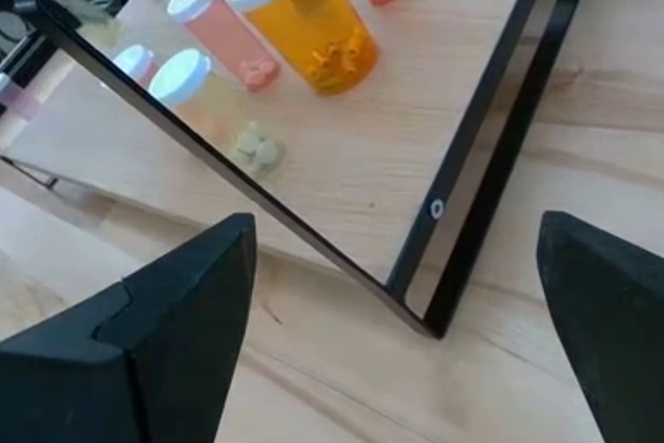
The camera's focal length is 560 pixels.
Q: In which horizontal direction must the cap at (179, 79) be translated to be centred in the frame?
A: Right
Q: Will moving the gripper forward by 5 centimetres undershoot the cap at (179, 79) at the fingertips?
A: Yep
